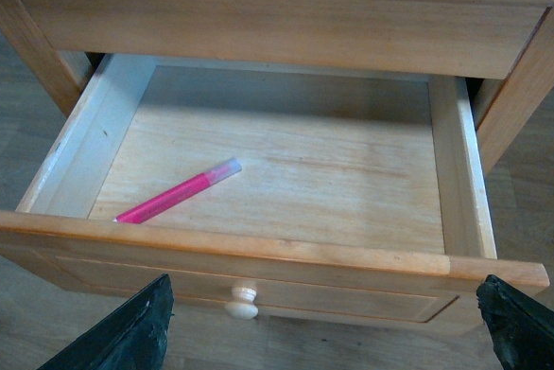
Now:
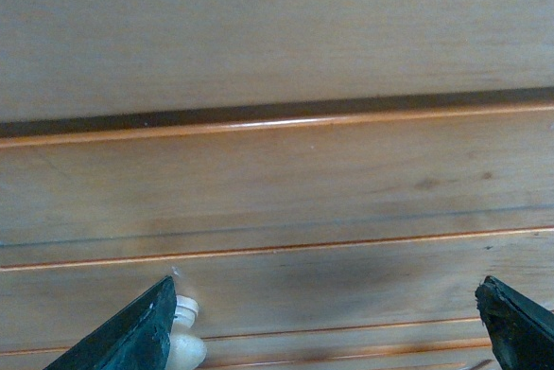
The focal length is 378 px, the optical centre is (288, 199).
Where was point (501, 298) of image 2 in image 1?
on the gripper
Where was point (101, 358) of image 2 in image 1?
on the gripper
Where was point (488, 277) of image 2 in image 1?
on the gripper
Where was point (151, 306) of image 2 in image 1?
on the gripper
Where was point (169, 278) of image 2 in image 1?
on the gripper
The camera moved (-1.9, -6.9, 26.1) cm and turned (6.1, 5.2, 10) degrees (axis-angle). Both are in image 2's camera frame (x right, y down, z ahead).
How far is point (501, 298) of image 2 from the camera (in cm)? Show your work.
In image 1: it moves with the camera, so can't triangulate
Depth ≈ 8.8 cm
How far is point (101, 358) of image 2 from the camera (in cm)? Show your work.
In image 1: it moves with the camera, so can't triangulate
Depth ≈ 6.8 cm
